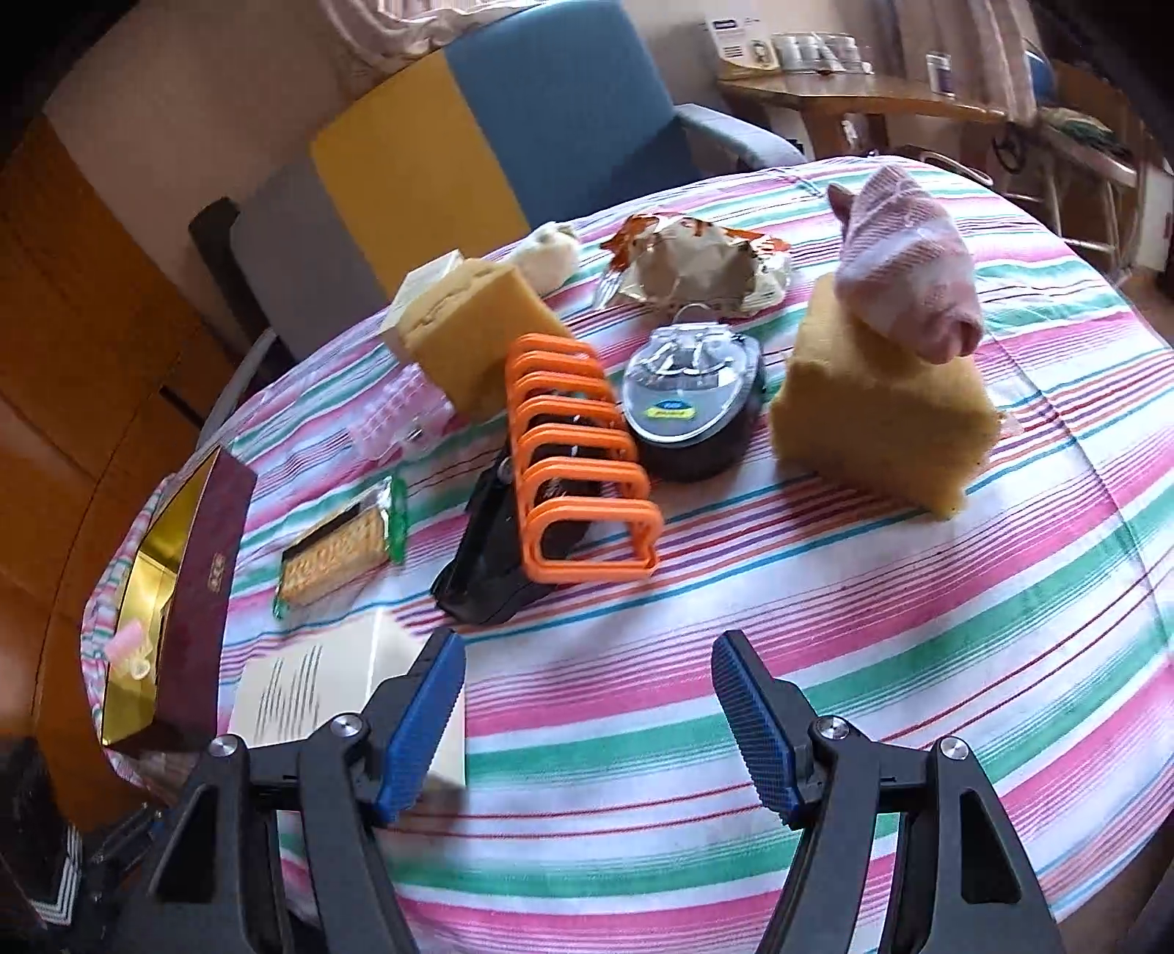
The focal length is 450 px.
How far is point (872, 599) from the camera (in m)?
0.12
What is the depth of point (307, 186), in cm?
67.3
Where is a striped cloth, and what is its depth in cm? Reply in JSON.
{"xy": [609, 823], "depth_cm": 11.9}
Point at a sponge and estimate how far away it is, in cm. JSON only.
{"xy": [462, 326], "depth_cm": 20.2}
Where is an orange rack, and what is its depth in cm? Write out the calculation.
Position in the image: (556, 382)
Opposite edges: (512, 464), (636, 451)
Size in pixels = sqrt((636 - 512)**2 + (464 - 451)**2) = 125 px
Physical size ~ 4.7 cm
Distance = focal length * physical size / size in pixels = 450 * 4.7 / 125 = 16.9 cm
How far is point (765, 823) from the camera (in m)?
0.10
